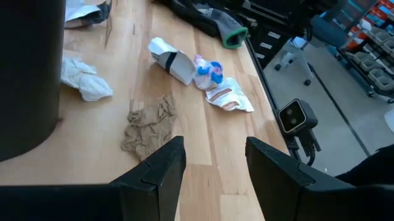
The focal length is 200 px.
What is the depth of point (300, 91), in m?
2.158
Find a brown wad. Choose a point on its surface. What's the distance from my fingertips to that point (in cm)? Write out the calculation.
Where the fingertips would meet: pixel (216, 147), depth ≈ 11.0 cm
Brown wad: pixel (148, 123), depth ≈ 23.6 cm
Forward = object depth - fingertip depth = 23.6 - 11.0 = 12.6 cm
Right of the fingertips ≈ -7.0 cm
Down from the fingertips ≈ -0.6 cm
Straight-line distance = √(forward² + right² + down²) = √(12.6² + (-7.0)² + (-0.6)²) = 14.4 cm
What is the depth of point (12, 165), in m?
0.168
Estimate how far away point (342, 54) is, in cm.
319.1
